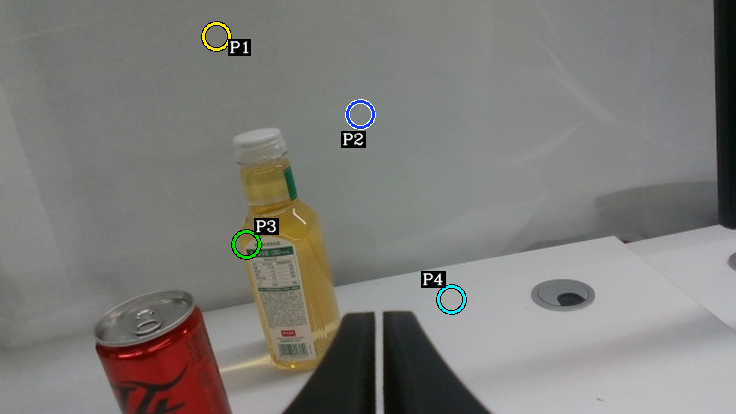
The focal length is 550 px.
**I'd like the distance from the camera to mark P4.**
549 mm

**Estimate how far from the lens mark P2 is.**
572 mm

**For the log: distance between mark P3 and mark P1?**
216 mm

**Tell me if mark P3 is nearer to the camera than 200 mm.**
no

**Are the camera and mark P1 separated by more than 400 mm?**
yes

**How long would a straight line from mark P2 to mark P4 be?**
209 mm

